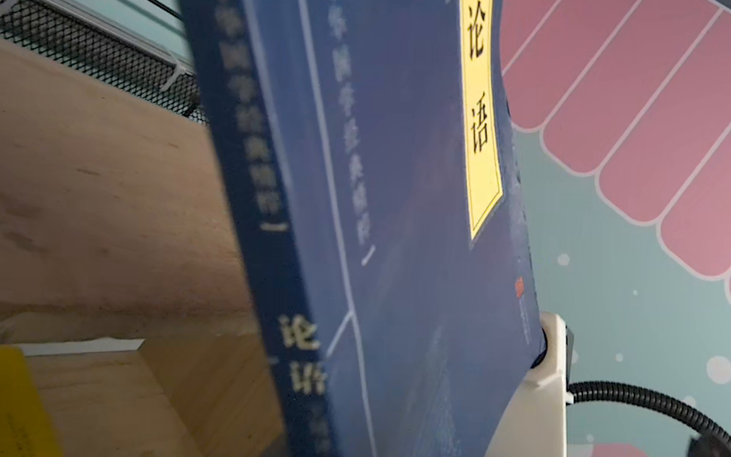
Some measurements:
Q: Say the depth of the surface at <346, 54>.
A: 8.3 cm
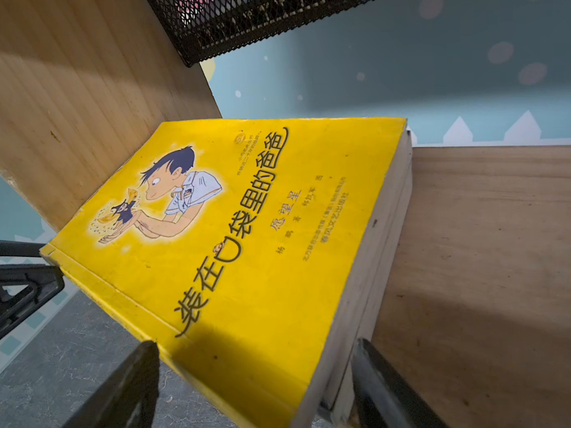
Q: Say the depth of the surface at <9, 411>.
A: 41.8 cm
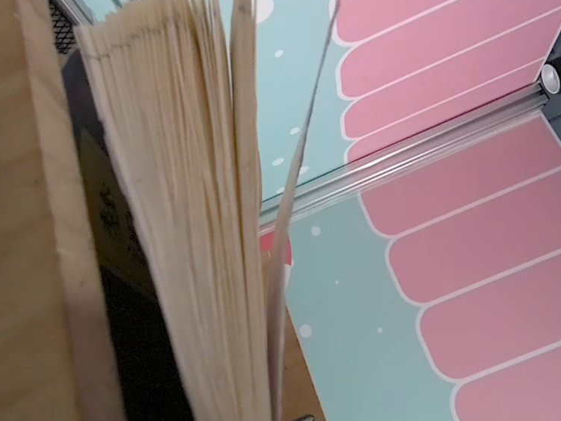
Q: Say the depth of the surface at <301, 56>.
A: 53.3 cm
